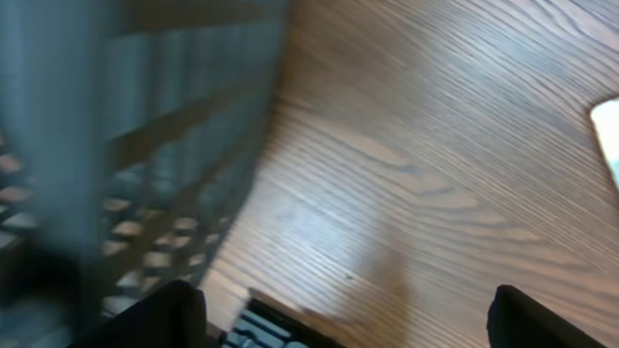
Tell me if the spot at (531, 0) is nearer to the camera than 200 mm. (Y/N) Answer: N.
Tell me if the spot at (610, 47) is nearer to the camera than 400 mm. (Y/N) Answer: Y.
Tell me if the spot at (497, 274) is nearer to the camera than 800 mm. (Y/N) Answer: Y.
Tell me if the spot at (508, 34) is nearer to the camera than 100 mm. (Y/N) Answer: N.
Tell me if the spot at (578, 318) is nearer to the camera than 200 mm. (Y/N) Answer: N.
Tell me if the spot at (437, 220) is nearer to the camera than 190 mm. (Y/N) Answer: N.
